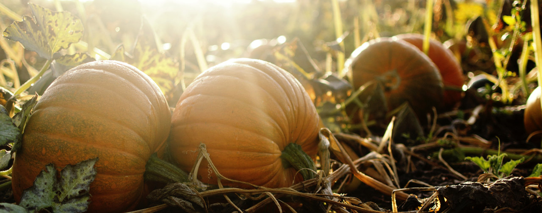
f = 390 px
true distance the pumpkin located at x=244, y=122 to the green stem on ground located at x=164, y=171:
7.0 inches
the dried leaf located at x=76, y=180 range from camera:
24.8 inches
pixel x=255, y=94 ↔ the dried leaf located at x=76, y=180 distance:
14.1 inches
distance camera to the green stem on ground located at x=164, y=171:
29.1 inches
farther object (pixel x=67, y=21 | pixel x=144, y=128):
pixel x=67, y=21
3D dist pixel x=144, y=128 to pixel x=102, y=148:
3.2 inches
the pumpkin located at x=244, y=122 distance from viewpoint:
29.7 inches
